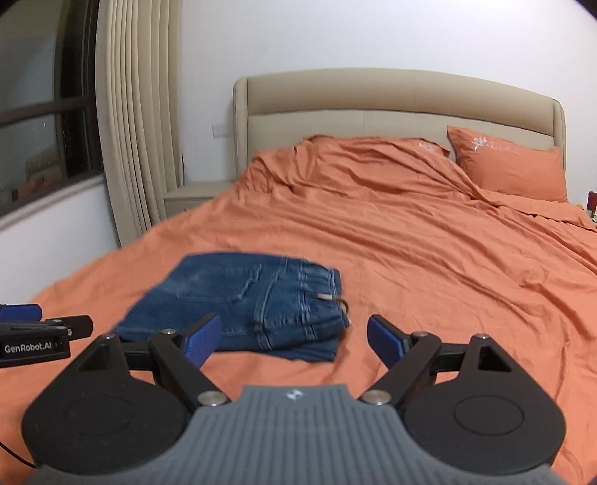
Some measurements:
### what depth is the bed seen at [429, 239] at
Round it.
25 inches.

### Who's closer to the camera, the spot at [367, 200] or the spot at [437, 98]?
The spot at [367, 200].

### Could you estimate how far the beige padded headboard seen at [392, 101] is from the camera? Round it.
47 inches.

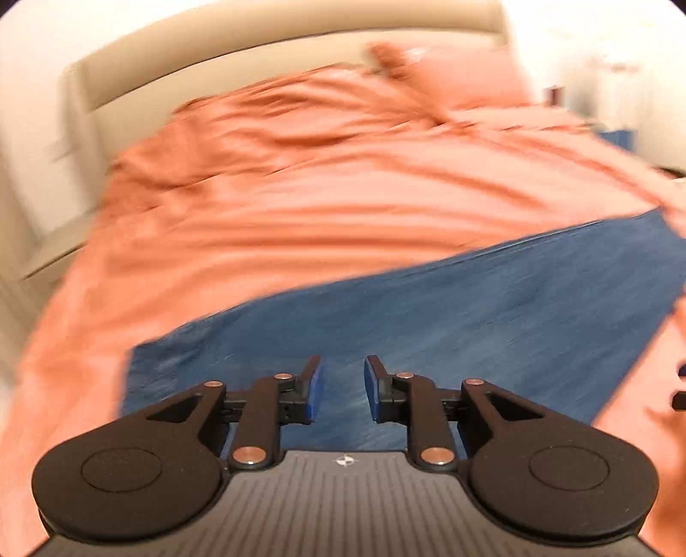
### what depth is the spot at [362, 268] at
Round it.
15 inches.

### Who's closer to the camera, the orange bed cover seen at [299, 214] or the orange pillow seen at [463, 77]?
The orange bed cover.

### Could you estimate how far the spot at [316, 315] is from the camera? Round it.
13 inches.

